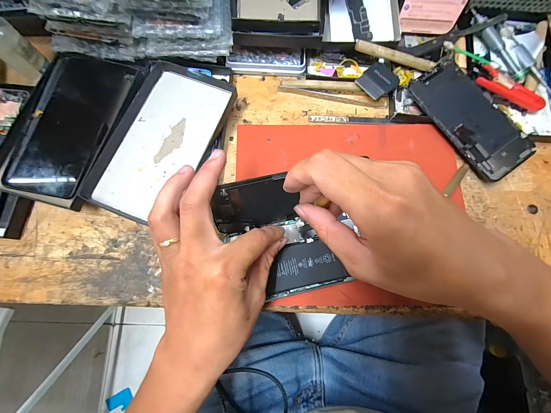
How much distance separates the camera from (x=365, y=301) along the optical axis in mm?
259

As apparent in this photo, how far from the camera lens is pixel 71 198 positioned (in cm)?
24.9

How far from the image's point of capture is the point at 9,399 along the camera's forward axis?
2.542 ft

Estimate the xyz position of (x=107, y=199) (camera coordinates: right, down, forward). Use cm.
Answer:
(-17.5, -0.7, 26.0)

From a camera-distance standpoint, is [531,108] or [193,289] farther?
[531,108]

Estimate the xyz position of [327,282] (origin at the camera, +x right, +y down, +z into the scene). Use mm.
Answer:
(53, 77, 254)

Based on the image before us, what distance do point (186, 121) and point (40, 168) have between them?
151mm

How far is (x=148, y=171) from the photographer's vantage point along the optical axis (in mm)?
267

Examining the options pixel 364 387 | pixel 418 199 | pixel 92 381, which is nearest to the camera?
pixel 418 199

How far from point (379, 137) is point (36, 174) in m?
0.369

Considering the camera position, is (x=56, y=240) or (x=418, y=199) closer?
(x=418, y=199)

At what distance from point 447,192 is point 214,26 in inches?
12.02

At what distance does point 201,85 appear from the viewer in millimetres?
290

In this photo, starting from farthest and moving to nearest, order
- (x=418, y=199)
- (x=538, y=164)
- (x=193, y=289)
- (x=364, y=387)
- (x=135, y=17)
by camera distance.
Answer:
1. (x=364, y=387)
2. (x=538, y=164)
3. (x=135, y=17)
4. (x=193, y=289)
5. (x=418, y=199)

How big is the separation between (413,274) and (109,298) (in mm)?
280

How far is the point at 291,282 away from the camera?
25.4 centimetres

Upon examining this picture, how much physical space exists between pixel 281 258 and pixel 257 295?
57mm

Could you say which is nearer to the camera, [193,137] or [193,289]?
[193,289]

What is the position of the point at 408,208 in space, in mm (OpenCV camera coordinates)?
(70, 1, 133)

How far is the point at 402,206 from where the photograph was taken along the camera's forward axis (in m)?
0.131

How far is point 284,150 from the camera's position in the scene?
0.295 m

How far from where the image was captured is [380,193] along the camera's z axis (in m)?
0.134

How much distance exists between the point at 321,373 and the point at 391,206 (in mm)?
377
